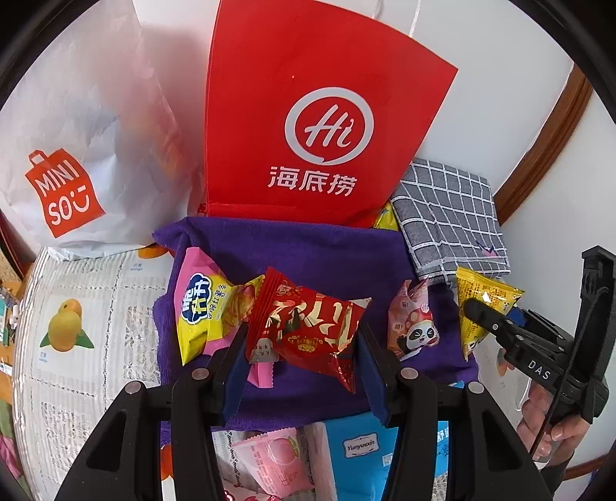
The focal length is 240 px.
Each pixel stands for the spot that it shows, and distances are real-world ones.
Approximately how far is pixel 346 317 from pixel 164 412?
3.52 inches

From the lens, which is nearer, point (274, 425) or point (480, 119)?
point (274, 425)

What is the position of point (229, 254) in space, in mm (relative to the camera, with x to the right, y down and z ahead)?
(-84, -16, 260)

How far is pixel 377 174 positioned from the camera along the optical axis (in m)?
0.244

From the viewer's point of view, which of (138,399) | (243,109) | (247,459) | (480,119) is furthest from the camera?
(480,119)

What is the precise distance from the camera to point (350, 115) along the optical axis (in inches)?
7.09

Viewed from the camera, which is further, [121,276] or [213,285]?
[121,276]

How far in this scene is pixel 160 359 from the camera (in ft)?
0.506

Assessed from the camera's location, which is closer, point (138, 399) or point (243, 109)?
point (138, 399)

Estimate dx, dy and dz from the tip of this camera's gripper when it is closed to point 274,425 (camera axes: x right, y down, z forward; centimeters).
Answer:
(-2.2, 8.6, 2.1)

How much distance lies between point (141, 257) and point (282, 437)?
243 millimetres

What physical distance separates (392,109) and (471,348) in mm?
241

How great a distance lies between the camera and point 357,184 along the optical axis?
253mm

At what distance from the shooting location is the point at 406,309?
226 mm

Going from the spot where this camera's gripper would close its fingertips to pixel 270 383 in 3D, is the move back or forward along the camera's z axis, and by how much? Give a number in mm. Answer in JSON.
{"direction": "forward", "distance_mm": 43}

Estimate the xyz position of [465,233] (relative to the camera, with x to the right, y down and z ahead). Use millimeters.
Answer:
(291, -62, 350)

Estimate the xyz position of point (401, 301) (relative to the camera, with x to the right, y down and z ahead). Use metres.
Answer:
(0.103, 0.036, 0.233)

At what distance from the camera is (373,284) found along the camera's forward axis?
0.952ft

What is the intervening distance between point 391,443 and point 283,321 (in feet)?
0.441

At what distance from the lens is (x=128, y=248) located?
228 mm

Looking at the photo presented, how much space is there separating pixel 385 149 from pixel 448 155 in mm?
265

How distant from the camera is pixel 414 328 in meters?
0.218

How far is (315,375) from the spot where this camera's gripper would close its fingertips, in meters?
0.104

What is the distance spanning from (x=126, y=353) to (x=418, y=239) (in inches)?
14.47

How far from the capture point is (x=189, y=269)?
0.607ft

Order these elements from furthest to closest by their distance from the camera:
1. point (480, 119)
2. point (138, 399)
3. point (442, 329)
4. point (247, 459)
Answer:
point (480, 119)
point (442, 329)
point (247, 459)
point (138, 399)

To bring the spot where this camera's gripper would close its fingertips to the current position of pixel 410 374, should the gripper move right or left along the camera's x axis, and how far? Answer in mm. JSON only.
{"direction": "right", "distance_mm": 39}
